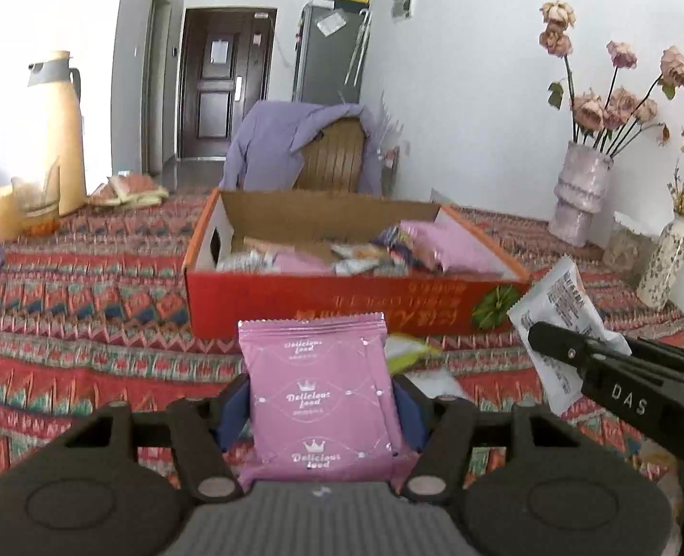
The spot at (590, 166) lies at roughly 64.2 cm from the camera.
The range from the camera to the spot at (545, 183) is 97.6 cm.
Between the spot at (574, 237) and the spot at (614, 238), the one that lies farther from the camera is the spot at (574, 237).
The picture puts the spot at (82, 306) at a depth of 29.5 cm.
